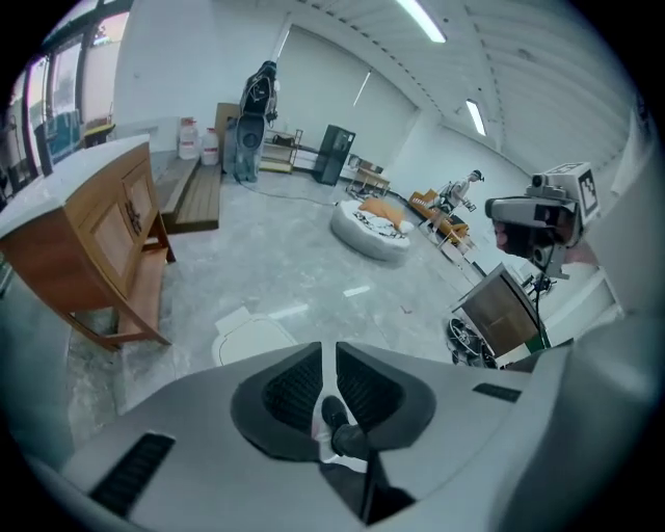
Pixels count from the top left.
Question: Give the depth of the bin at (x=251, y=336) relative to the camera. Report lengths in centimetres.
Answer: 38.3 centimetres

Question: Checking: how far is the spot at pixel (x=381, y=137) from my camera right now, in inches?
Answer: 120.2 inches

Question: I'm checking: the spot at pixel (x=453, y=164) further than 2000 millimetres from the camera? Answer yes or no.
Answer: yes

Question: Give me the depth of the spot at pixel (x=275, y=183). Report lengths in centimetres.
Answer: 208.2 centimetres

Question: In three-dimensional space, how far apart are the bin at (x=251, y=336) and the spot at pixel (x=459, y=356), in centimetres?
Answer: 166.8 centimetres

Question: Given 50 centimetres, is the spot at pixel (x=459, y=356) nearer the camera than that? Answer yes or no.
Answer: no

